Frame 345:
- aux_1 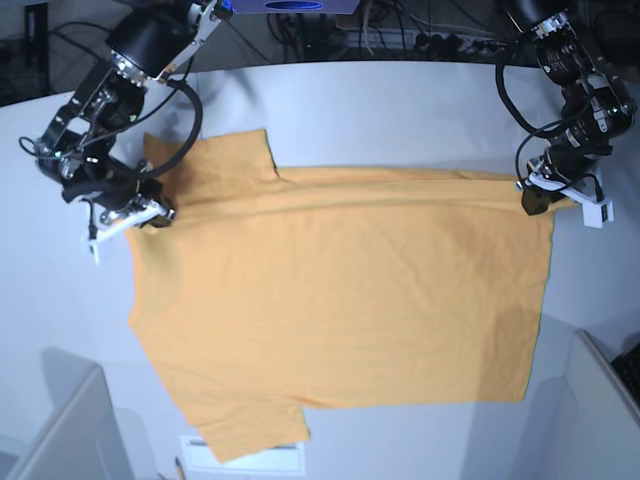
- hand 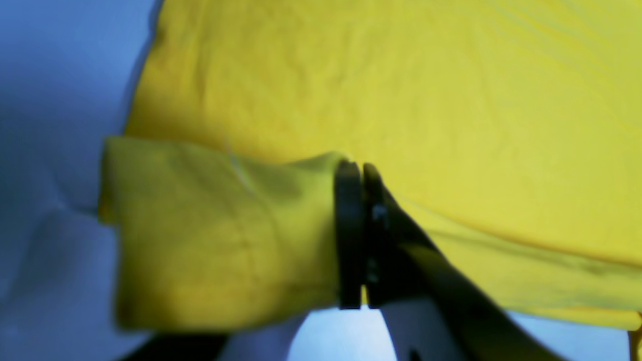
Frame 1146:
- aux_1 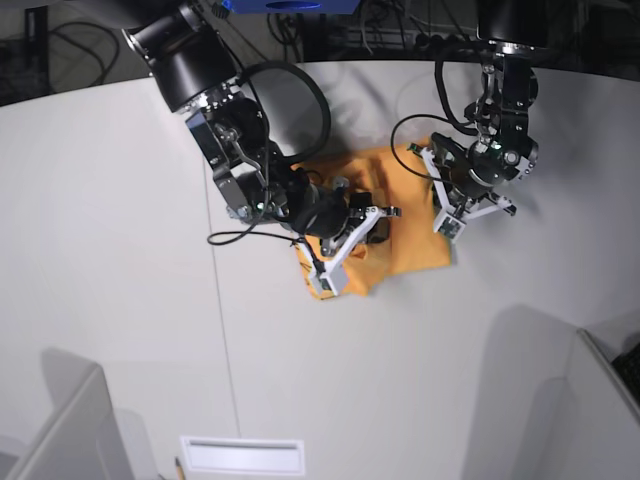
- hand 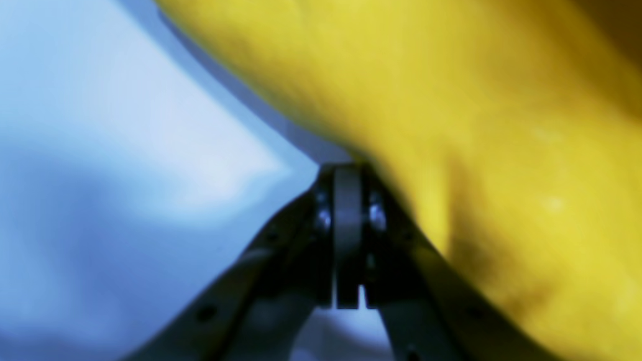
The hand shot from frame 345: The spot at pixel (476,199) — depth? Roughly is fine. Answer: Roughly 26 cm.
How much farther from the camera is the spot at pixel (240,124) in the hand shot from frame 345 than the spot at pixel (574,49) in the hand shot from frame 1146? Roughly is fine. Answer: 10 cm.
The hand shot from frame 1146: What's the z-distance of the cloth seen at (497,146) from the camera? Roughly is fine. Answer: Roughly 10 cm.
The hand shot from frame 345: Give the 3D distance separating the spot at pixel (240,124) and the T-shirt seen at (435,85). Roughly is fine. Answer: Roughly 15 cm.
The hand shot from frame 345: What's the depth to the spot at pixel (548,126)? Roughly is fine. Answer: Roughly 29 cm.
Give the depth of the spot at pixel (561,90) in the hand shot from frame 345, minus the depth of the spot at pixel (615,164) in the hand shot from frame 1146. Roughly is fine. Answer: 21 cm.
